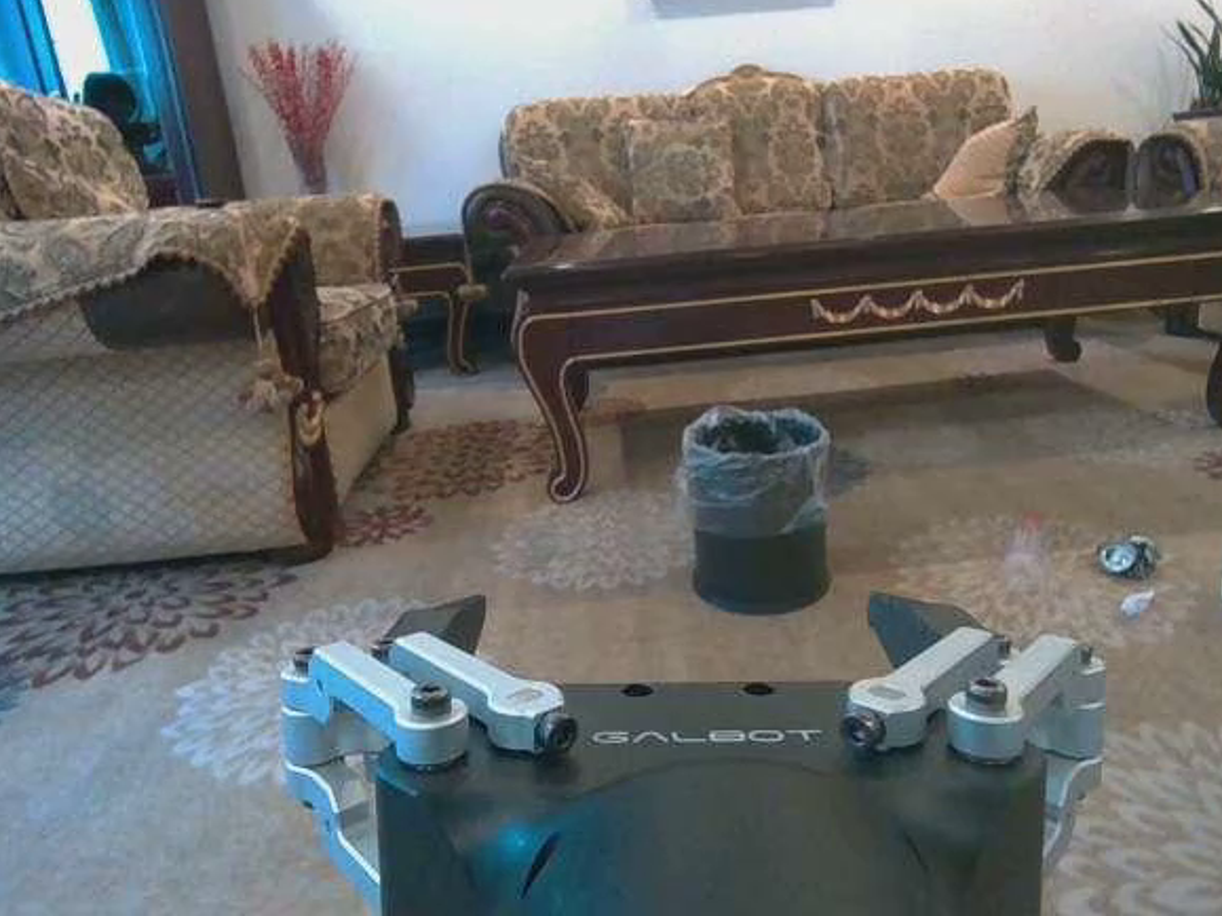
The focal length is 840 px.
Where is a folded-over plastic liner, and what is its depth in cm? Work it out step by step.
Position in the image: (752, 467)
Endpoints: (680, 470), (824, 475)
Size in the image = √((824 − 680)² + (475 − 470)²) = 144 px
Physical size ≈ 21.6 cm
Distance = focal length × physical size / size in the image = 840 × 21.6 / 144 = 126.0 cm
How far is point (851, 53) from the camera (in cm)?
354.2
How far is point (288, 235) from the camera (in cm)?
139.7
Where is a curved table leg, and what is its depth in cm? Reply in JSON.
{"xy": [1062, 347], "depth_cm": 253.4}
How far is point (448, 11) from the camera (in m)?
3.384
